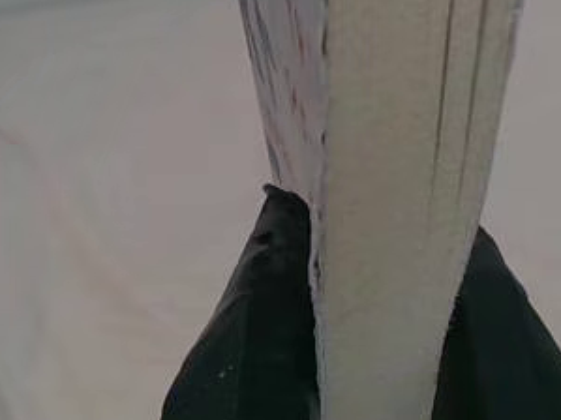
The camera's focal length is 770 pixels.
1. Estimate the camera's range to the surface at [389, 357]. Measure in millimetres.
65
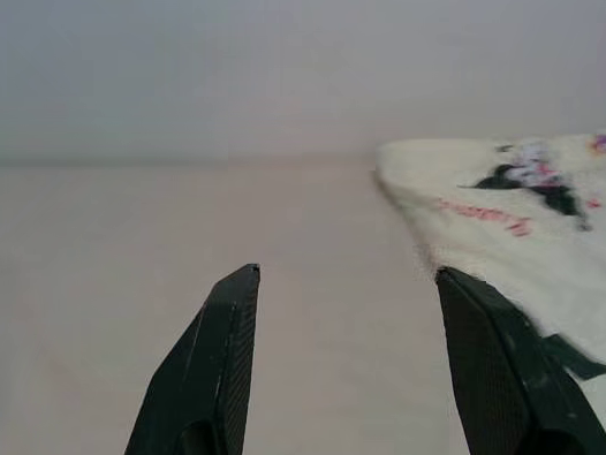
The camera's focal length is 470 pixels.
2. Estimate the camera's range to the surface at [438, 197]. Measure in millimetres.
765
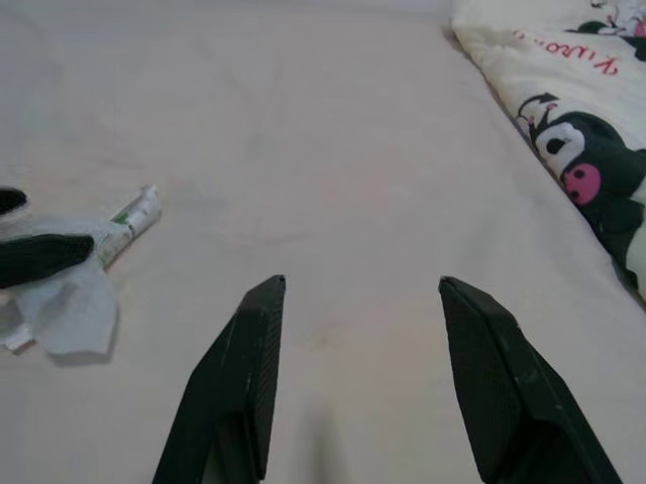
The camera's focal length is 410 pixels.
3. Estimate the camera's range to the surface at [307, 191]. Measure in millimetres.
367
